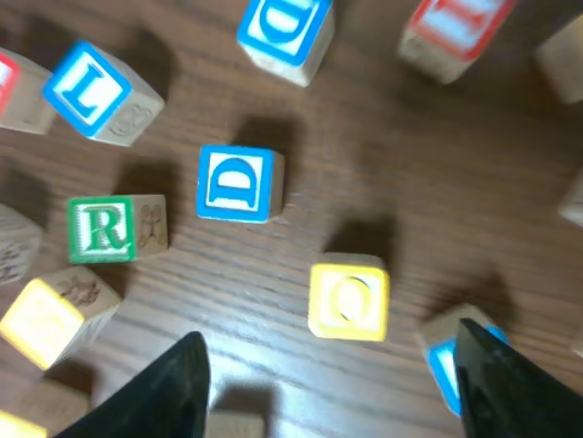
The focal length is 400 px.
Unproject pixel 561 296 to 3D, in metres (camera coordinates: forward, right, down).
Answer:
(0.175, 0.127, 0.036)

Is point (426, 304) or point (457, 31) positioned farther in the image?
point (426, 304)

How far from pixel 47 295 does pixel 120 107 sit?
0.09 m

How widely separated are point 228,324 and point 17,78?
14.4 cm

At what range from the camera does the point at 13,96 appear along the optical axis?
18.0cm

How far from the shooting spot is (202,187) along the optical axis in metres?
0.17

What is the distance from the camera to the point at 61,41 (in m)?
0.20

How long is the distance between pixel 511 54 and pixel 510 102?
2.2 centimetres

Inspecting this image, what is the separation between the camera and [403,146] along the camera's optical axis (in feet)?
0.59

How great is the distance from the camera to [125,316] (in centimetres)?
20.9

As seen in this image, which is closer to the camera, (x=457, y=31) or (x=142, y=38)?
(x=457, y=31)

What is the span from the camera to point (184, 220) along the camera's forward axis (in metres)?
0.20

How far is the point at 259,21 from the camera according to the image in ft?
0.52

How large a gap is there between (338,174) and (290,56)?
0.189 ft

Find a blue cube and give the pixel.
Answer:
(448, 358)

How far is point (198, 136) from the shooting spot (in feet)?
0.64

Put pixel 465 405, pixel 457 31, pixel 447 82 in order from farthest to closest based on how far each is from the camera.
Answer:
1. pixel 447 82
2. pixel 457 31
3. pixel 465 405

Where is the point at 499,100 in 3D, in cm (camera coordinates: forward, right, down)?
(17.3, 9.6, -5.4)
